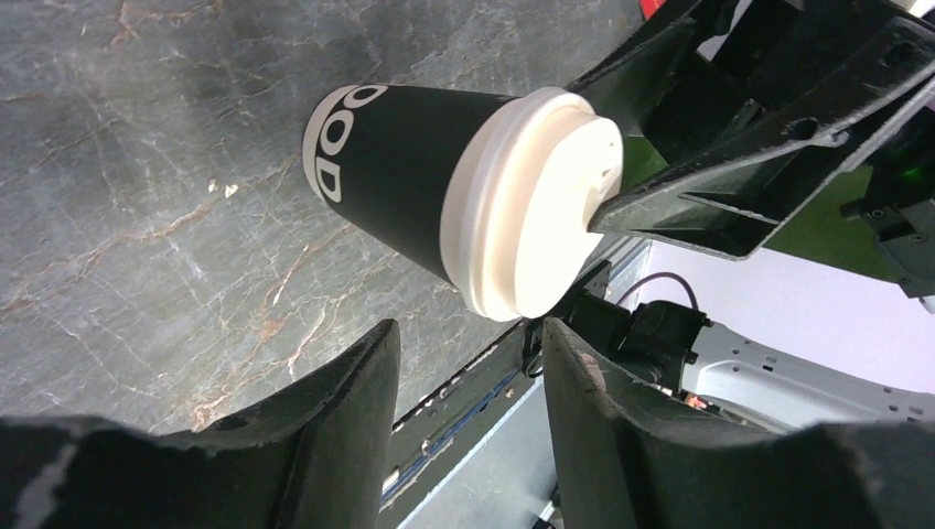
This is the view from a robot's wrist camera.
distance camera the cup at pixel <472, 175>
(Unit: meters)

0.154

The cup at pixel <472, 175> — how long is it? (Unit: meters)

0.122

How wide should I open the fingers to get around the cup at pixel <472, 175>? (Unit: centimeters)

7.2

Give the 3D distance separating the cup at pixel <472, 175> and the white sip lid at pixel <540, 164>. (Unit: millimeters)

22

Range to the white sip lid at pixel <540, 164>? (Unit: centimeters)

15.1

